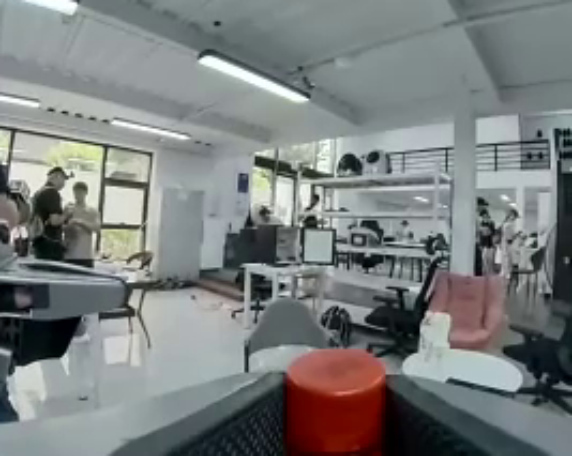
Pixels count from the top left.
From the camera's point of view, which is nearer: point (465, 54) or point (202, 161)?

I'd say point (465, 54).

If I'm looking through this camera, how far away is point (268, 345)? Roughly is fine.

Roughly 1.9 m from the viewpoint.

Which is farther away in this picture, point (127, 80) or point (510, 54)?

The farther one is point (127, 80).

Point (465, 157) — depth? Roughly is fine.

Looks like 3.3 m.

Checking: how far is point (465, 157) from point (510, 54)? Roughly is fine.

Straight line: 1.3 m.

